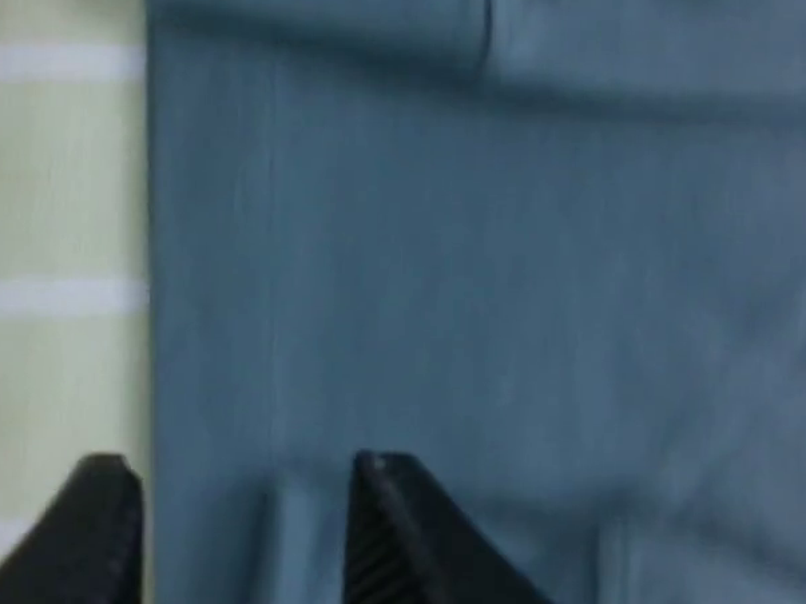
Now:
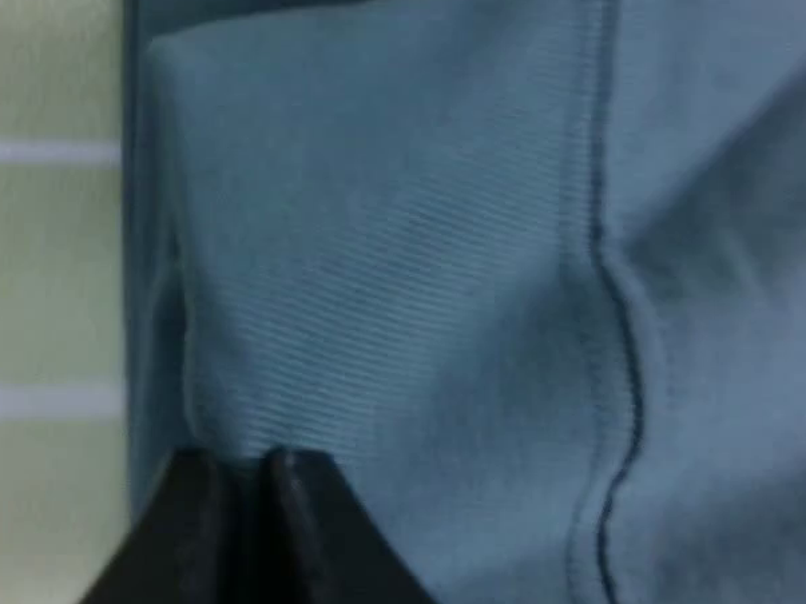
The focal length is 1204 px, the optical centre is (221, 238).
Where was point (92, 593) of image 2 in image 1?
on the gripper
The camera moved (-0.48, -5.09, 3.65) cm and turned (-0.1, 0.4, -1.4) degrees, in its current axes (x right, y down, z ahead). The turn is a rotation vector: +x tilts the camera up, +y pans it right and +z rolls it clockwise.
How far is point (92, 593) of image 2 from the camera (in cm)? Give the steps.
In image 1: it moves with the camera, so can't triangulate
Depth ≈ 8.8 cm
